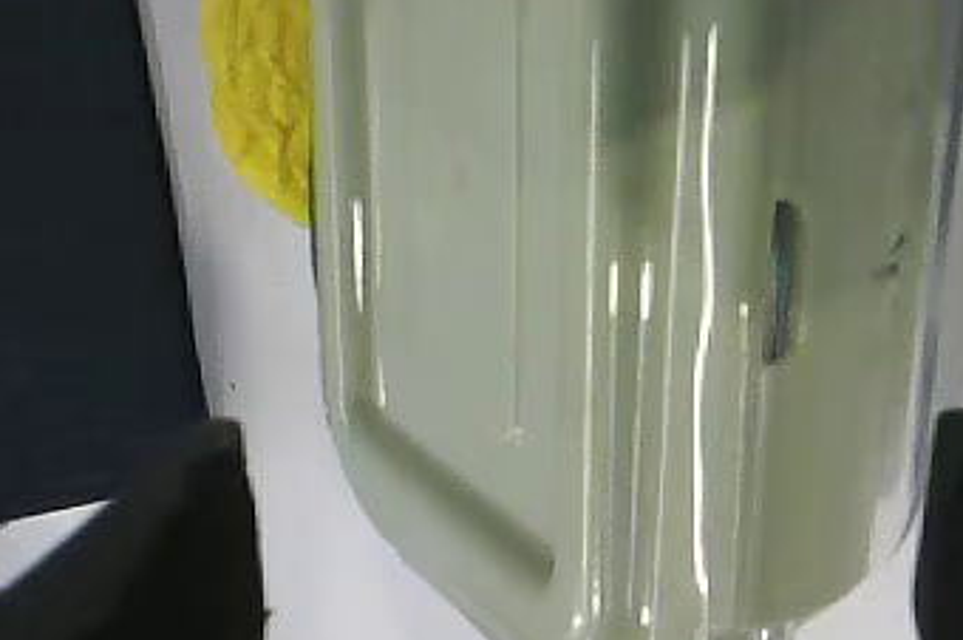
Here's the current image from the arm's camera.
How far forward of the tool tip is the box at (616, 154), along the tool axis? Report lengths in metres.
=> Roughly 0.040 m.
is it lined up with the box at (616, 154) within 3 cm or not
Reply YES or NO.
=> YES
